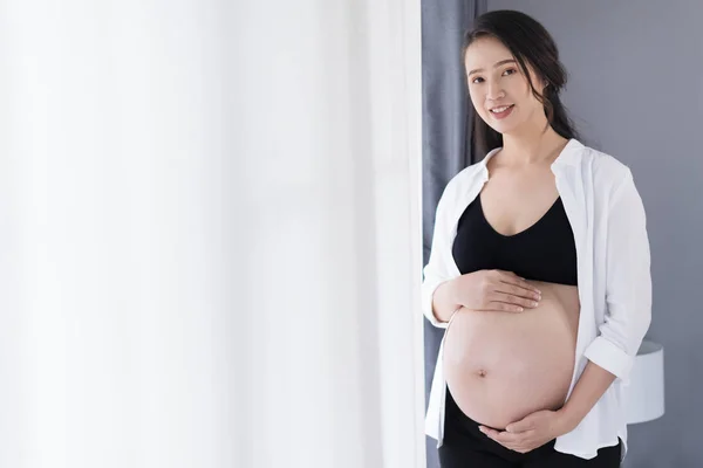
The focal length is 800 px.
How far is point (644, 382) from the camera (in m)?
2.080
